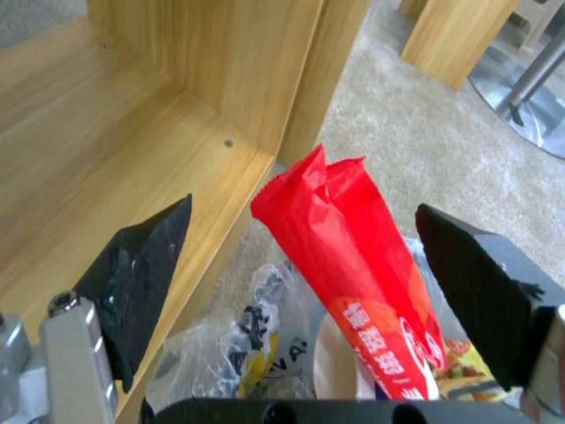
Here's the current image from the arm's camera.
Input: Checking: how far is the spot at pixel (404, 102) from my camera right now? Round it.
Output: The depth is 87 centimetres.
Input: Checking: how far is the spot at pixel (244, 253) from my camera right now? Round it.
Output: The depth is 47 centimetres.
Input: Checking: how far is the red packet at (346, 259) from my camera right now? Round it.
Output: The depth is 17 centimetres.
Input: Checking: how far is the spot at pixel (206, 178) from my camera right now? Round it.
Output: The depth is 40 centimetres.
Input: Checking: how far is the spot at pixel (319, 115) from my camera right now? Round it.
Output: The depth is 53 centimetres.
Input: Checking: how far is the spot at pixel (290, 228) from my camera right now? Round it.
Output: The depth is 18 centimetres.
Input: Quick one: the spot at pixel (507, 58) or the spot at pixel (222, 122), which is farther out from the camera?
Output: The spot at pixel (507, 58) is deeper.
